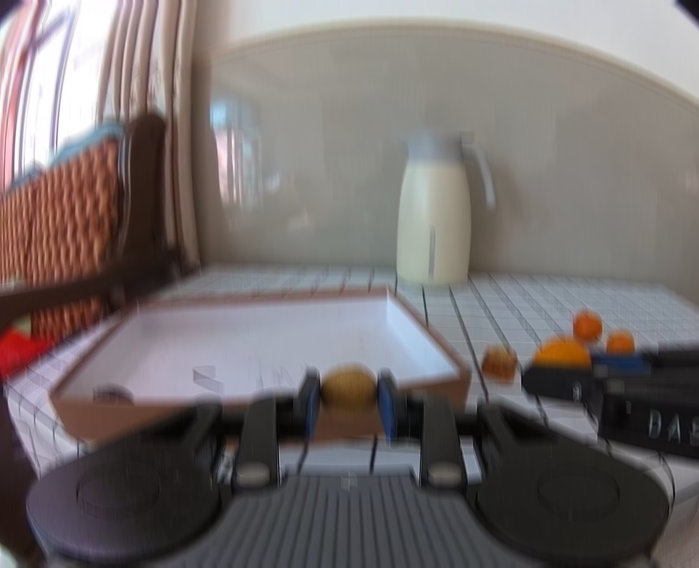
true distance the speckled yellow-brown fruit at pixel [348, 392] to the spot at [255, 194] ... 0.66 m
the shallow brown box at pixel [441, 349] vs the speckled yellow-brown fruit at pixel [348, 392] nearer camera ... the speckled yellow-brown fruit
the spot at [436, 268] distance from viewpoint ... 0.53 m
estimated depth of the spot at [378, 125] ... 0.60 m
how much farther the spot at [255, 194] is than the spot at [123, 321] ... 0.38 m
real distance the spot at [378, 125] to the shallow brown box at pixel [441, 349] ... 0.53 m
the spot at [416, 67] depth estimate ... 0.54 m
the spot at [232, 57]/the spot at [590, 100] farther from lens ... the spot at [232, 57]
